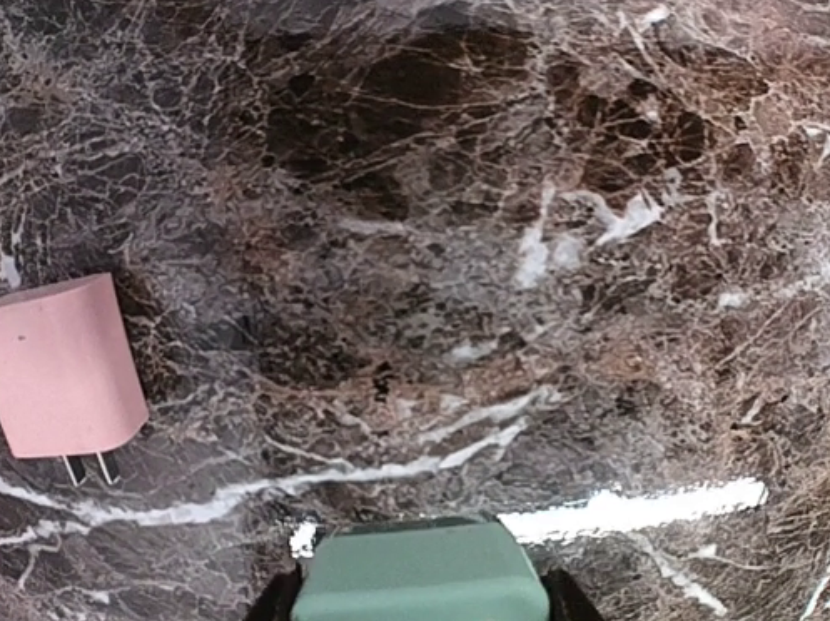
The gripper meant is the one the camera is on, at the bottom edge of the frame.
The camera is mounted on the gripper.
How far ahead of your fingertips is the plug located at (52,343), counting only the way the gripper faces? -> approximately 1.7 inches
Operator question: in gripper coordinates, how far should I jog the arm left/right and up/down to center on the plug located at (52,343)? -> left: 3.6 inches, then up: 1.1 inches
